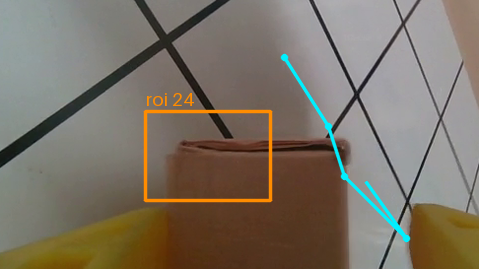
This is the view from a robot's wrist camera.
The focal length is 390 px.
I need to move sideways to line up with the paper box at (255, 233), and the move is 0.7 centimeters left.
